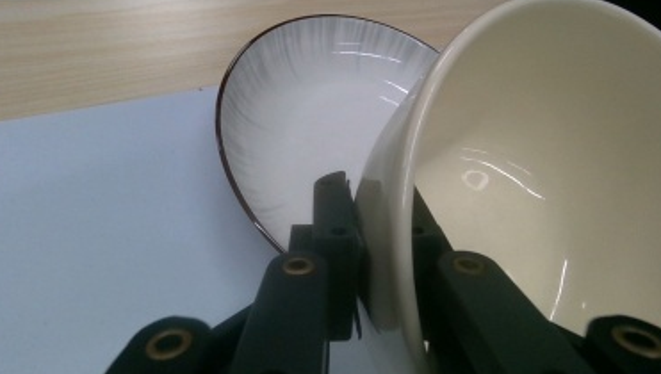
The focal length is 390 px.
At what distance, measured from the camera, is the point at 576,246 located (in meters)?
0.120

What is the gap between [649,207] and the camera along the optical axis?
0.345ft

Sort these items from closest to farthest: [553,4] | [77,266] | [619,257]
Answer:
[553,4]
[619,257]
[77,266]

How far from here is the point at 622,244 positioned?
0.109 meters

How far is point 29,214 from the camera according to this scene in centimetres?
15.6

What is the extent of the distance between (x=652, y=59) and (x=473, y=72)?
0.041 m

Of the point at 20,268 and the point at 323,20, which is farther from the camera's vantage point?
the point at 323,20

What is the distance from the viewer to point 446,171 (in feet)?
0.431

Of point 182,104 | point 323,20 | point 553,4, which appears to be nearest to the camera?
point 553,4

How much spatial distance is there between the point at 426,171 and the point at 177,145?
0.421 ft

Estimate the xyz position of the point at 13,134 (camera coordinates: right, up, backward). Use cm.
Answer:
(-14.2, 2.3, -16.7)

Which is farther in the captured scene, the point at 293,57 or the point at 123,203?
the point at 293,57

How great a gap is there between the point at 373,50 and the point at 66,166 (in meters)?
0.184

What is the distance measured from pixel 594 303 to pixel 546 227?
0.084ft

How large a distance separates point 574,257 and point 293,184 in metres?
0.127

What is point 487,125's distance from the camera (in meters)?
0.125

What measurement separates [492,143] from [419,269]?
7.6 centimetres

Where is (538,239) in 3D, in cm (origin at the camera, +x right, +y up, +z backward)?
(6.8, -1.7, -12.7)

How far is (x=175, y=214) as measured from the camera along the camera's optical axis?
178 millimetres

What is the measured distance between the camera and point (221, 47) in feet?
0.858

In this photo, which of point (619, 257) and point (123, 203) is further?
point (123, 203)

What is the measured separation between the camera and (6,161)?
0.161 metres

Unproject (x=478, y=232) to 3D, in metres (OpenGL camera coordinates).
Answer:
(0.049, -0.015, -0.129)
